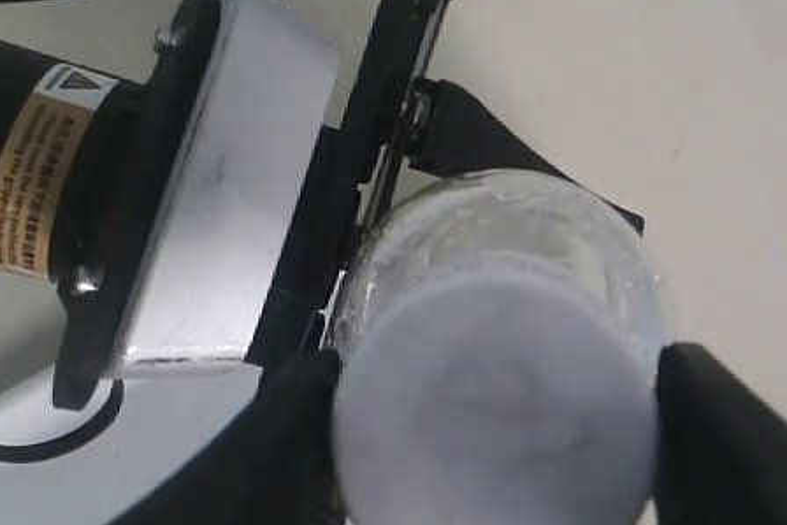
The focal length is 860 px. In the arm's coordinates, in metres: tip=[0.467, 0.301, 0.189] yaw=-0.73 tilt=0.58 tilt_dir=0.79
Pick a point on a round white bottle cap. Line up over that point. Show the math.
Round white bottle cap: pixel (492, 459)
Spot straight below the gripper: (500, 411)
Error right in the image ≈ -0.002 m
Error up in the image ≈ -0.005 m
Image right, in the arm's axes = (cos(yaw), sin(yaw)) = (cos(-0.73), sin(-0.73)) = (0.745, -0.667)
Image up, in the arm's axes = (-sin(yaw), cos(yaw)) = (0.667, 0.745)
Move = error right × image right + error up × image up = -0.002 × (0.745, -0.667) + (-0.005) × (0.667, 0.745) = (-0.005, -0.002) m
Target = tip + move = (0.467, 0.301) + (-0.005, -0.002) = (0.462, 0.299) m
Length of the move = √((-0.005)² + (-0.002)²) = 0.005 m
Lined up to begin with (within 0.02 m)? 0.005 < 0.02, so yes
